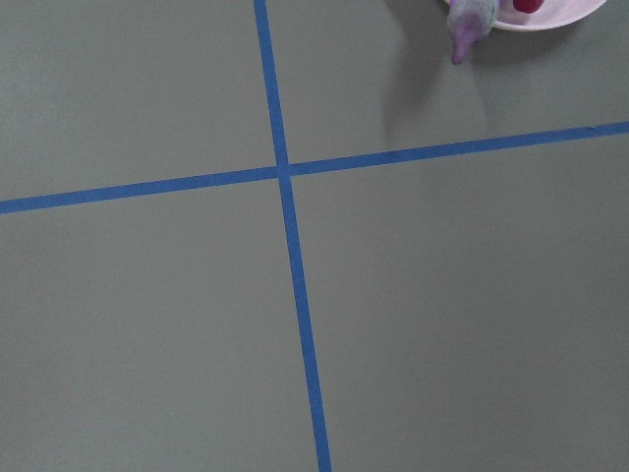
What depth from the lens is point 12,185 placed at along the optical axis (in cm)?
34.9

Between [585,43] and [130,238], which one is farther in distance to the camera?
[585,43]

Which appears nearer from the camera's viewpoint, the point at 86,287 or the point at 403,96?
the point at 86,287

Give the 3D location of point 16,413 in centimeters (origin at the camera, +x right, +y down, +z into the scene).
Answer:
(-22.4, 13.2, 34.0)

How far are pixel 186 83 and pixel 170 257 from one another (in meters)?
0.14

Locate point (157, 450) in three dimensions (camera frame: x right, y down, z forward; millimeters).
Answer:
(-119, 162, 346)

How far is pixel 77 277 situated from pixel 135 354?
7.4cm

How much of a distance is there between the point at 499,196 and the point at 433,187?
0.06 metres

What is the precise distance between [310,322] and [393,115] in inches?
7.11

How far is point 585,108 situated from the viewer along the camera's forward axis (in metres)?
0.39

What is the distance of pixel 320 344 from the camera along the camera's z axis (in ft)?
1.18

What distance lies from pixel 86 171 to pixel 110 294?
0.319 feet

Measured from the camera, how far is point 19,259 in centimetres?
34.6

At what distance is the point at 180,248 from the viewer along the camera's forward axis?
1.165 feet

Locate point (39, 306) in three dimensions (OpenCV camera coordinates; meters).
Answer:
(-0.209, 0.052, 0.345)

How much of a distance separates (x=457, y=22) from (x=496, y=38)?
0.293ft

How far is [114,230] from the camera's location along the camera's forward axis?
13.88 inches

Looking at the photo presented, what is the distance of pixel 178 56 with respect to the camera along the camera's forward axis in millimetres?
364

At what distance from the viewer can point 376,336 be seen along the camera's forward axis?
363mm

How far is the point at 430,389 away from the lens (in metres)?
0.36
